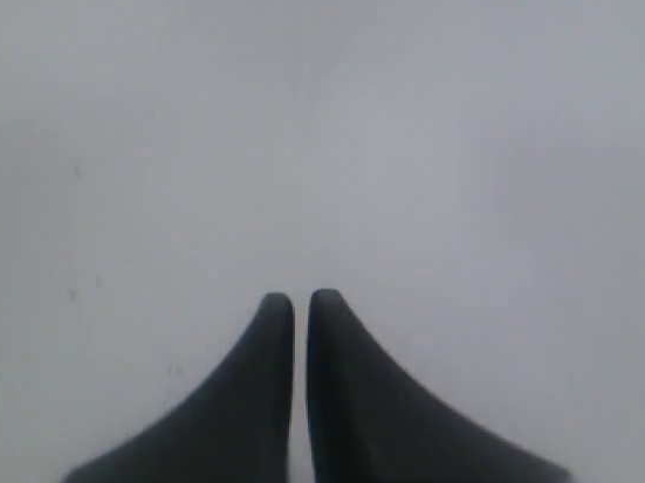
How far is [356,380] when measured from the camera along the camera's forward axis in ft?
0.270

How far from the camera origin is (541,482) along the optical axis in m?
0.056

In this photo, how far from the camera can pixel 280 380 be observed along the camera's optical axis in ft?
0.269

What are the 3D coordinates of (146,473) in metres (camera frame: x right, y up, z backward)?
(-0.017, -0.023, -0.058)

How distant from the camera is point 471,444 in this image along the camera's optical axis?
0.066 meters

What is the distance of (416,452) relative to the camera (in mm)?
63

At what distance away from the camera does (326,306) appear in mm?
108

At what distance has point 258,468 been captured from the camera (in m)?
0.060

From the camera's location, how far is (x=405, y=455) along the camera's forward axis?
0.062m

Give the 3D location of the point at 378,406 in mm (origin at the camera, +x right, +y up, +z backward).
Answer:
(7, -21, -75)

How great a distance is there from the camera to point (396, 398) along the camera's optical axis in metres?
0.078

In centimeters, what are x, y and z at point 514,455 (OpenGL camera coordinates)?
(1.9, -2.2, -6.1)
